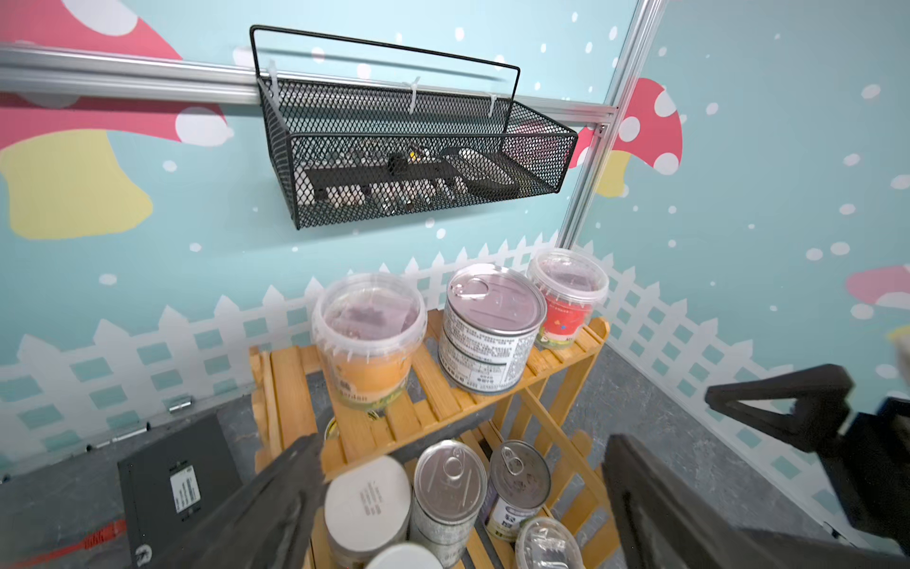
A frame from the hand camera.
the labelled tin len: 9.3 cm
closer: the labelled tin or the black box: The labelled tin
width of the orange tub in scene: 6.3 cm
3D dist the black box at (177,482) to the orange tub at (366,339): 38.9 cm
